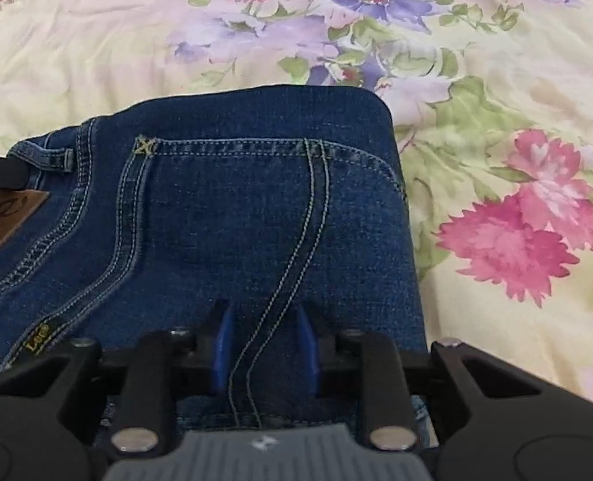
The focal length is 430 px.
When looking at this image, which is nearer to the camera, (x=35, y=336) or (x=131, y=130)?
(x=35, y=336)

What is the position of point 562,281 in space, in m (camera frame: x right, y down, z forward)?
(0.124, 0.021, 0.178)

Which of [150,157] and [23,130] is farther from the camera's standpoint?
[23,130]

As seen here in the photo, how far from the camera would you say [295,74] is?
11.17 inches

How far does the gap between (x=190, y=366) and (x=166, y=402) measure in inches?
0.80

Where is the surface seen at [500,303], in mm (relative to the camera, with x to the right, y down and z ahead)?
(88, 28, 174)

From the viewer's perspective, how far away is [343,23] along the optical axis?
0.33 m

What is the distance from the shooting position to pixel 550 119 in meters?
0.24

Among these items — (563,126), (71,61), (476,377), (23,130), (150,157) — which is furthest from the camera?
(71,61)

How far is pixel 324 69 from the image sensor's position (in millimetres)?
285

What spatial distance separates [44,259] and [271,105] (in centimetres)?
12.8

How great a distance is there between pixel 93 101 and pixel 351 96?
0.20 m

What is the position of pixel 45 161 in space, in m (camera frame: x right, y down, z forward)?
(-0.141, -0.043, 0.217)

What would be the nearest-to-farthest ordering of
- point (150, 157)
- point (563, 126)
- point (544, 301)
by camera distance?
point (544, 301) < point (150, 157) < point (563, 126)

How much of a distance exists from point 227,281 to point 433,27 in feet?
0.94

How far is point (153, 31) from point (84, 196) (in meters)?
0.22

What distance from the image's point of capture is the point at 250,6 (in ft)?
1.18

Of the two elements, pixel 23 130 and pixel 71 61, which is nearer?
pixel 23 130

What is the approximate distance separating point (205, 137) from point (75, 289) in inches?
3.60

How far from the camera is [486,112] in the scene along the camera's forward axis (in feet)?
0.81

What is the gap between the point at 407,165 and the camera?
22.9 cm

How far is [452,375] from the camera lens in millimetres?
78

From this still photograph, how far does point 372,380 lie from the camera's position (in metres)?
0.08
